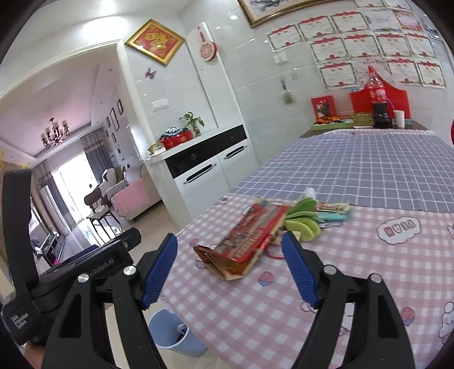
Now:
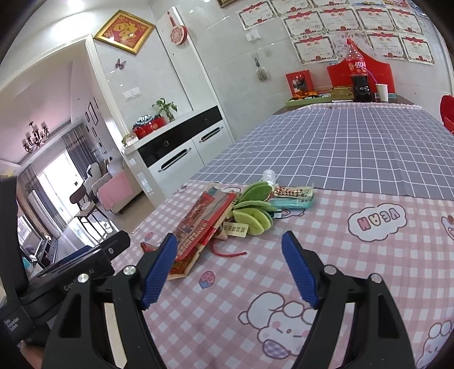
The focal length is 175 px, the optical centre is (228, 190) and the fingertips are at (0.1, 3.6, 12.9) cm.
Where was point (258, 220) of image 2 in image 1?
[310, 228]
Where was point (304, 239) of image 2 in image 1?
[345, 244]
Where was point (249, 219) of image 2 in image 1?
[302, 227]
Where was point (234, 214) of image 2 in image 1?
[286, 223]
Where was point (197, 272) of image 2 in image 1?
[255, 273]
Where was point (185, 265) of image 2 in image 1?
[243, 267]
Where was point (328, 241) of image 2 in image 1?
[363, 245]
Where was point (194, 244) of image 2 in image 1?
[252, 248]
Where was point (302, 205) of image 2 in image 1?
[341, 217]
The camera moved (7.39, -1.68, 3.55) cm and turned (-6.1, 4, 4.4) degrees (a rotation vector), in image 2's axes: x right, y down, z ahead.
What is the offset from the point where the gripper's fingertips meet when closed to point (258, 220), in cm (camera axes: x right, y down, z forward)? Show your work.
Match in image 1: (310, 228)
Lens distortion: too large to triangulate
Estimated depth: about 23.0 cm
Right of the camera: about 4.0 cm
Down from the camera: about 4.1 cm
From the fingertips = (right, down, depth) - fingertips = (4.0, 4.1, 23.0) - (0.1, 3.6, 12.9) = (3.9, 0.5, 10.1) cm
Is that point where the fingertips would close? no
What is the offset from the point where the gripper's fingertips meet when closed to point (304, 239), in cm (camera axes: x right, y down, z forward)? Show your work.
Match in image 1: (345, 244)
Lens distortion: too large to triangulate
Estimated depth: about 19.9 cm
Right of the camera: about 9.6 cm
Down from the camera: about 6.2 cm
From the fingertips = (right, down, depth) - fingertips = (9.6, 6.2, 19.9) - (0.1, 3.6, 12.9) = (9.5, 2.6, 7.0) cm
Is that point where the fingertips would close? no
